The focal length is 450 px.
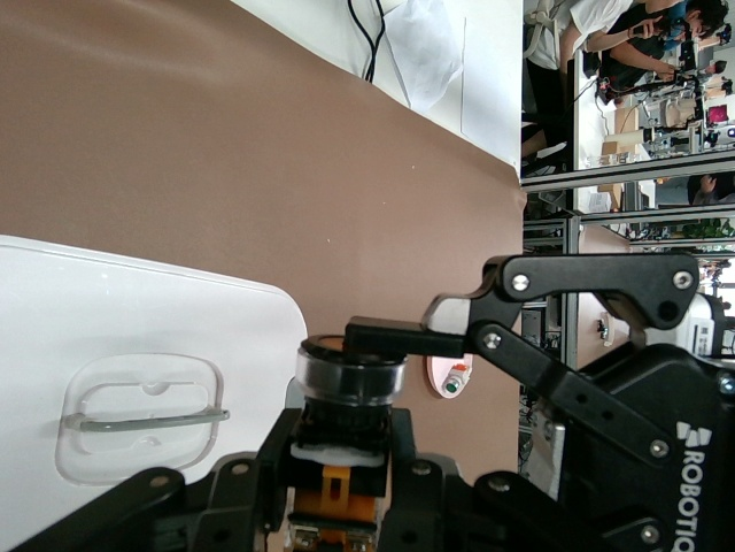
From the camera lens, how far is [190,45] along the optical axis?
527 mm

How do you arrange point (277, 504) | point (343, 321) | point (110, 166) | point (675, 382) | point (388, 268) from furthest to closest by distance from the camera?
point (388, 268) → point (343, 321) → point (110, 166) → point (675, 382) → point (277, 504)

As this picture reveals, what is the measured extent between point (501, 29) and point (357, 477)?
4.686ft

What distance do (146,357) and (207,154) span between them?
294mm

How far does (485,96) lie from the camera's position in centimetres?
117.5

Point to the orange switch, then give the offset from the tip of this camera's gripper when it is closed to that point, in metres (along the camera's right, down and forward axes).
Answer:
[334, 492], offset (0.000, -0.004, -0.043)

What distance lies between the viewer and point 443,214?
0.992 m

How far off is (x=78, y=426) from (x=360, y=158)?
586 millimetres

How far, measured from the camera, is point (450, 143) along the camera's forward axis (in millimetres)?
1014

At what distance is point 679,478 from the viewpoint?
0.151 metres

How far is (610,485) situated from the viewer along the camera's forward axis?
0.148m

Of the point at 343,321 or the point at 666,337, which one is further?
the point at 343,321

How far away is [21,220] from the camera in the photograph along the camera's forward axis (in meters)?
0.402

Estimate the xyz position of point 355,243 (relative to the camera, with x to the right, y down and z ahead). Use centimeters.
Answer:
(-2.7, -6.4, 76.1)

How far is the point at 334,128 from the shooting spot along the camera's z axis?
2.358 feet

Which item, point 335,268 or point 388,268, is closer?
point 335,268

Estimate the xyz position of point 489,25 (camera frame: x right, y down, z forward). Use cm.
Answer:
(32.2, -69.2, 120.0)

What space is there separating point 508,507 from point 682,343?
10.3 cm
